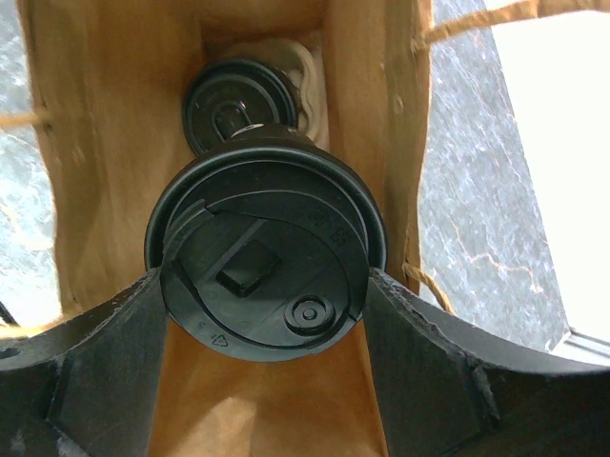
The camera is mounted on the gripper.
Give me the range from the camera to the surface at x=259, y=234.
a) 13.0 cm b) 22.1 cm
a
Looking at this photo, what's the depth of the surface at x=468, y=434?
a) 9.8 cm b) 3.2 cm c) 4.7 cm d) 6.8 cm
d
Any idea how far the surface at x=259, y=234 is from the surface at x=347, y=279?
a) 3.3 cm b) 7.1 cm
a
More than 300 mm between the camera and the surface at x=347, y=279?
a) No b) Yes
a
